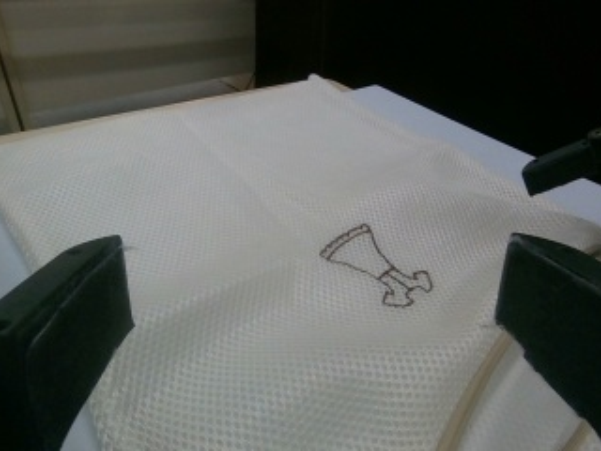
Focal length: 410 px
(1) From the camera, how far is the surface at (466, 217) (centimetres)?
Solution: 33.9 centimetres.
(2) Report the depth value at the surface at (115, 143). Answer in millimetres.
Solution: 361 millimetres.
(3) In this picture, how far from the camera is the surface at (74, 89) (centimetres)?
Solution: 130.7 centimetres.
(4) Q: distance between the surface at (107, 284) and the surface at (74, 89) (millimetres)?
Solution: 1496 millimetres.
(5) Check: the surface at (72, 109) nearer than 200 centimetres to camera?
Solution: Yep.
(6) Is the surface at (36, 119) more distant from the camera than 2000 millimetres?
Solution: Nope.
